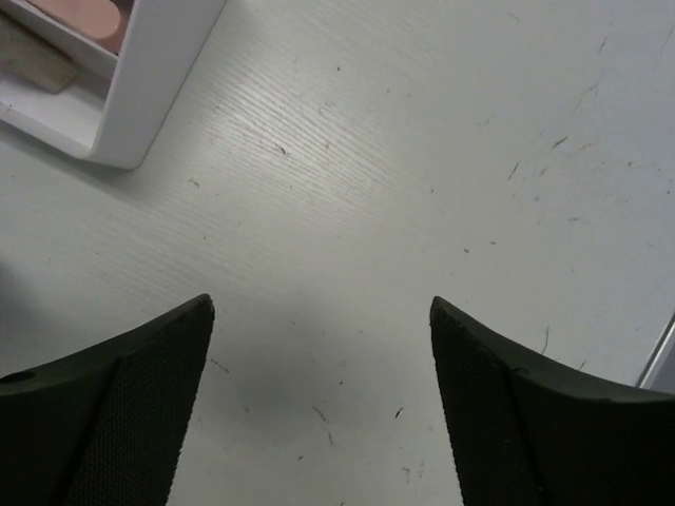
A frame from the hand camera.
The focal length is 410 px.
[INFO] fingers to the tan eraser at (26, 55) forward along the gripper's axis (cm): 14.1
